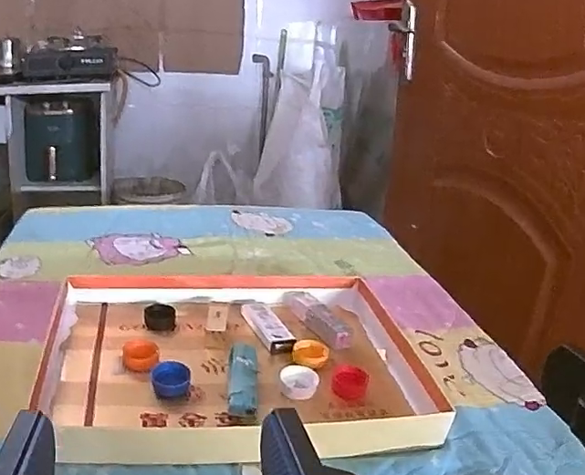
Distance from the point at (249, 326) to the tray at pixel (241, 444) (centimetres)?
18.3 centimetres

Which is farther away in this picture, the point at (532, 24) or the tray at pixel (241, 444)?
the point at (532, 24)

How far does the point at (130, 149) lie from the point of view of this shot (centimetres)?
224.0 centimetres

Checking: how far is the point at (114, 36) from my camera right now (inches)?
82.4 inches

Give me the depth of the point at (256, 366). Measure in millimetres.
459 millimetres

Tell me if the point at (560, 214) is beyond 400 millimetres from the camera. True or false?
true

